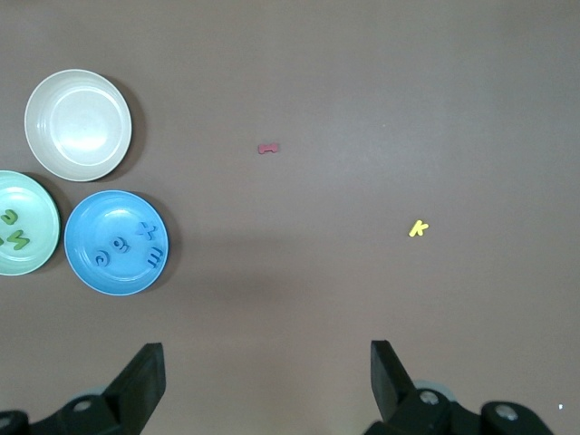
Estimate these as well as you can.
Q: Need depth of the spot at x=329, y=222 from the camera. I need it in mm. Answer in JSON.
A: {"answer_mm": 645}
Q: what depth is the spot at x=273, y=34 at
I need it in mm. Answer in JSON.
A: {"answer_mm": 618}
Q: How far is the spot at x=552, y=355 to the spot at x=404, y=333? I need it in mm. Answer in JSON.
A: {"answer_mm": 276}
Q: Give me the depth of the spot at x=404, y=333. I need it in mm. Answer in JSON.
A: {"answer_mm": 658}
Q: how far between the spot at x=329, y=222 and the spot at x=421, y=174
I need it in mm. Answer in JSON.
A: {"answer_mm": 186}
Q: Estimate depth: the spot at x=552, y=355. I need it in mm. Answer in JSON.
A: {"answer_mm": 647}
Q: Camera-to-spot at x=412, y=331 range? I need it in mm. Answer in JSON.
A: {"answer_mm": 656}
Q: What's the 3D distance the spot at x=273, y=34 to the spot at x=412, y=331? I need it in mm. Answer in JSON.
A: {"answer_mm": 598}
